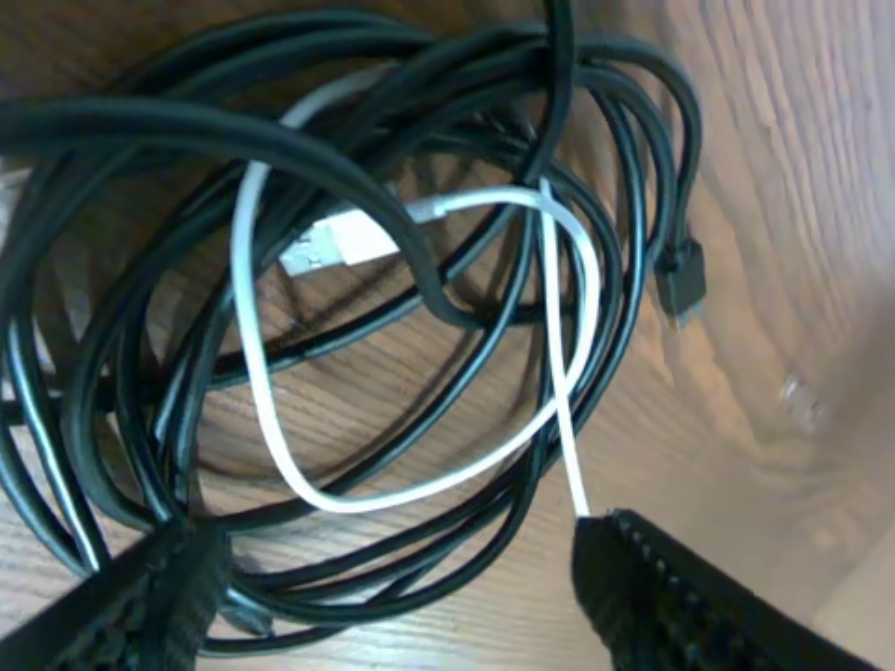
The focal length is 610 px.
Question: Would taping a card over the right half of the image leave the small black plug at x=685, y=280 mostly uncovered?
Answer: no

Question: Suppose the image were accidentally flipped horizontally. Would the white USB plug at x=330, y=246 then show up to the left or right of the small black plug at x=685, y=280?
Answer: right

